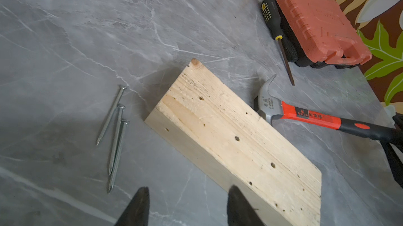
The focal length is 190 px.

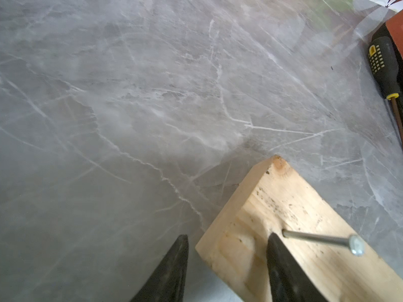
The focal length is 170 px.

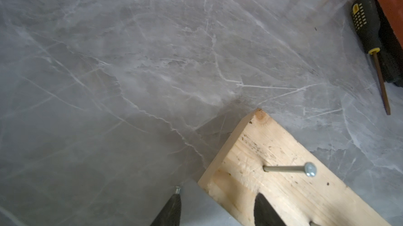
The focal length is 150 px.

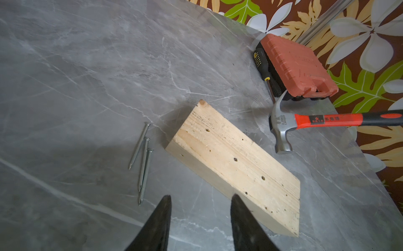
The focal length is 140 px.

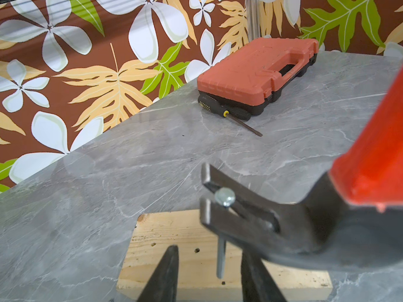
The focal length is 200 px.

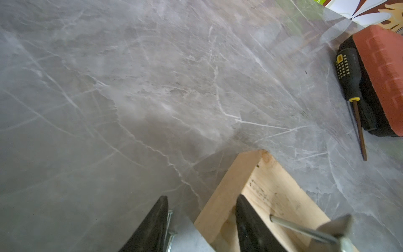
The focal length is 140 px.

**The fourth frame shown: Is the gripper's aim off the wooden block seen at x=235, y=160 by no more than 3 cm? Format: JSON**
{"answer": false}

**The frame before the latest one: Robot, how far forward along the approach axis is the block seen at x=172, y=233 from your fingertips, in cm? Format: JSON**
{"answer_cm": 9.7}

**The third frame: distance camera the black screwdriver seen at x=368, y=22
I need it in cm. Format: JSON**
{"answer_cm": 24.9}

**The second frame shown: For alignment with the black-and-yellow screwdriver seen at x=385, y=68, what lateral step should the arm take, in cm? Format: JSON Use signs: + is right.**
{"right_cm": 24.0}

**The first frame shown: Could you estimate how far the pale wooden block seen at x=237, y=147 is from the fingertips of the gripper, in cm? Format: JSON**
{"answer_cm": 10.4}

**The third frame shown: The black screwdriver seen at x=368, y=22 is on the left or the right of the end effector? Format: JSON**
{"answer": "right"}

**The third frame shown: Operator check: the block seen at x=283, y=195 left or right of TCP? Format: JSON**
{"answer": "right"}

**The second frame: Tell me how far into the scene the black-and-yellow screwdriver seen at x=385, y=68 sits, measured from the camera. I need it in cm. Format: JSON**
{"answer_cm": 25.4}

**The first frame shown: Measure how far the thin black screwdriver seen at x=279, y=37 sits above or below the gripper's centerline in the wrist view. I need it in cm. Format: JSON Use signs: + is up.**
{"up_cm": 0.6}

